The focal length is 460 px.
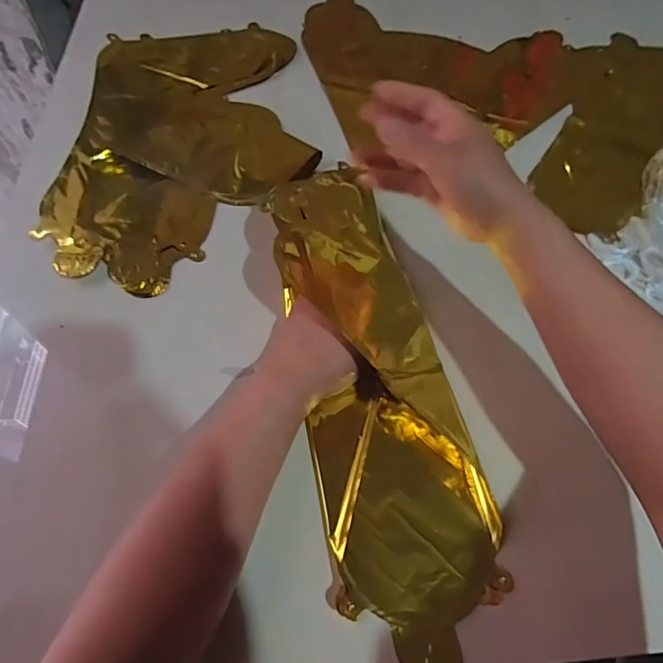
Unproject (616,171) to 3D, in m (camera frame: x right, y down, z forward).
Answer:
(0.338, -0.189, 0.545)

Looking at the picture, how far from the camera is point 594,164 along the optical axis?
0.557m

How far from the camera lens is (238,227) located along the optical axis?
486mm

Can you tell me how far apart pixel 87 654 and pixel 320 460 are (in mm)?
184

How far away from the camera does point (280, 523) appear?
0.338 meters

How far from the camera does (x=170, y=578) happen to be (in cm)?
28.1

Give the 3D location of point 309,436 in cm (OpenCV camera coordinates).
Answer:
(-1.8, 8.5, 37.6)

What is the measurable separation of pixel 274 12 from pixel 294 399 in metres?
0.657

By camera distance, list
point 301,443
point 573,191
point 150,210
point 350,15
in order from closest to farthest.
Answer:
1. point 301,443
2. point 150,210
3. point 573,191
4. point 350,15

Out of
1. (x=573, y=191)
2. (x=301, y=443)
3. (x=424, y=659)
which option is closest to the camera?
(x=424, y=659)

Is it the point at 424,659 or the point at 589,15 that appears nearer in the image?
the point at 424,659

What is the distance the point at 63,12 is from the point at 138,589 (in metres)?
1.057

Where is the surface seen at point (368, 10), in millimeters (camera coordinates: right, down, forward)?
(60, -524, 752)

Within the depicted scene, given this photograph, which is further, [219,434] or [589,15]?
[589,15]

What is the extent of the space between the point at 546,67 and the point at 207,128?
0.510 meters

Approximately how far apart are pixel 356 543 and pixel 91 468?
0.871ft

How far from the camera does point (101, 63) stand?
613mm

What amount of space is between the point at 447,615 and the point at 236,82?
64.4 cm

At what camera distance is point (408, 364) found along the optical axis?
0.397 m

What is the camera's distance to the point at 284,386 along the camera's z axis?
342 millimetres

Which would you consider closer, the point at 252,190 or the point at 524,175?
the point at 252,190

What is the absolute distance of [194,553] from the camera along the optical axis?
0.965 ft

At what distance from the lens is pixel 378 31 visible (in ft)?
2.339
